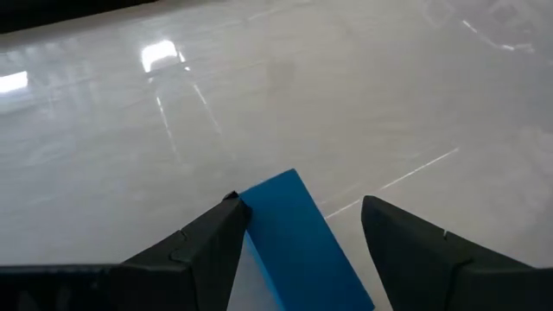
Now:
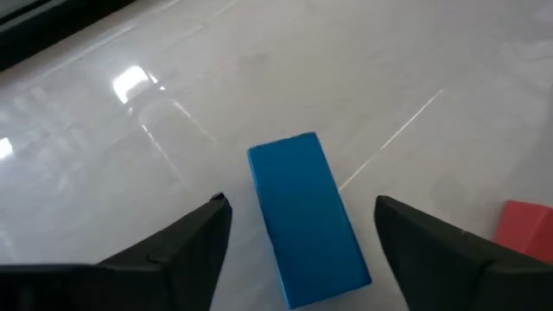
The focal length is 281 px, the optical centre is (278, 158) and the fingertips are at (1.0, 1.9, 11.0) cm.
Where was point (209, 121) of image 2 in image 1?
[222, 116]
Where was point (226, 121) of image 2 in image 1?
[237, 122]
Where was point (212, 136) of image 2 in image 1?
[220, 130]
